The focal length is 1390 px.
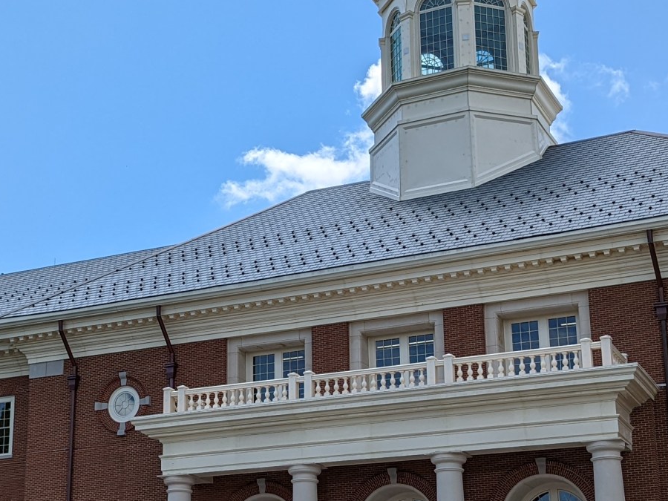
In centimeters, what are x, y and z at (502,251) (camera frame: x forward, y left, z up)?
(3438, -410, -3)

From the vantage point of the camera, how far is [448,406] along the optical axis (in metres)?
31.9

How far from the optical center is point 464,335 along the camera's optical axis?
115 feet

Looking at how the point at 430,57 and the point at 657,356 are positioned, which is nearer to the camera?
the point at 657,356

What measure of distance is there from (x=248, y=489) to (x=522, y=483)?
24.0ft

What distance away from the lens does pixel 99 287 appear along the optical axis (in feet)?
133

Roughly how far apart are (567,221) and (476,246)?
7.92 ft

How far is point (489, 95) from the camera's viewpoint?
4253cm

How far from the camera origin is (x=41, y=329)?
4000 centimetres

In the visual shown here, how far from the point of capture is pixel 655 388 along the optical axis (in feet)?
107

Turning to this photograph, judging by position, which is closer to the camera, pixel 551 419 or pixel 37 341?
pixel 551 419

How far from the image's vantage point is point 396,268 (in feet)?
116

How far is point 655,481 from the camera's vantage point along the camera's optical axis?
105 ft

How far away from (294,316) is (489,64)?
447 inches

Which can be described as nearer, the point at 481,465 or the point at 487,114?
the point at 481,465

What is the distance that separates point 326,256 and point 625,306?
824 centimetres

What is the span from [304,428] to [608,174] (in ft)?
37.4

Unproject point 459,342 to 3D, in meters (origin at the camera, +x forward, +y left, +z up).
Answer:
(35.18, -3.14, -2.33)

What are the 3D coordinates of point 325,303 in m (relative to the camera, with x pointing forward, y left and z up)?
(36.64, 0.24, -1.40)

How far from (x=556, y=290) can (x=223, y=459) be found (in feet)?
30.1

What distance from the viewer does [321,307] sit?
120 feet
